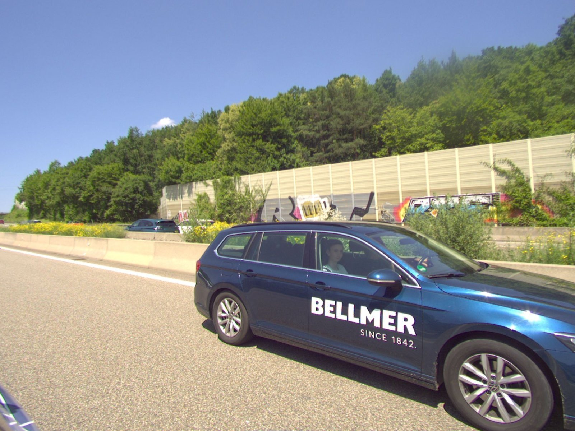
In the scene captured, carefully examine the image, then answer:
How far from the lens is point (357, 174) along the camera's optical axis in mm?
28828

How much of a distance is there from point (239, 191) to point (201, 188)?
7.32m

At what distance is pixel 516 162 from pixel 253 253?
22.0m

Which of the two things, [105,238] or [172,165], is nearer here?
[105,238]

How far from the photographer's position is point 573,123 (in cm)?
2867

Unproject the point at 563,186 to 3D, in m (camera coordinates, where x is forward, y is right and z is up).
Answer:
(20.42, 15.51, 1.59)

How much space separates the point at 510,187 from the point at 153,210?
58057 mm

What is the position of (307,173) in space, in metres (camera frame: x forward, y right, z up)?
(32.03, 1.81, 3.65)

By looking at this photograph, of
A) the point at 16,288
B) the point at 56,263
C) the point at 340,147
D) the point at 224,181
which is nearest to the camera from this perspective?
the point at 16,288

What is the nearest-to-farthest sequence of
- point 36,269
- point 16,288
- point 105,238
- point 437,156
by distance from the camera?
point 16,288 < point 36,269 < point 105,238 < point 437,156

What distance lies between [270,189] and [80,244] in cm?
2153

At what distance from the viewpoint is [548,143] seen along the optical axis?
20.7 meters

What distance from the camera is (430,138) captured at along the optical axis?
3360 centimetres

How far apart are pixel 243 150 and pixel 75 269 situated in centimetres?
2925

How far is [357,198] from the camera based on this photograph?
95.0 feet

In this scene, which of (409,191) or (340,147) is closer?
(409,191)

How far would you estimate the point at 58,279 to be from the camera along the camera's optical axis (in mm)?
9187

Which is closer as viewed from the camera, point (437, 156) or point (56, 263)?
point (56, 263)

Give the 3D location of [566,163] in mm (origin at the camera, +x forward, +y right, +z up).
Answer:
(20259, 15567, 2831)

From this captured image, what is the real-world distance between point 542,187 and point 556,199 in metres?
0.97

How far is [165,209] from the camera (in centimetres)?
5039

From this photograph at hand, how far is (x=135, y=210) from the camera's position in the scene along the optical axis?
198 ft

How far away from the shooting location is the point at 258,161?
38.4 metres
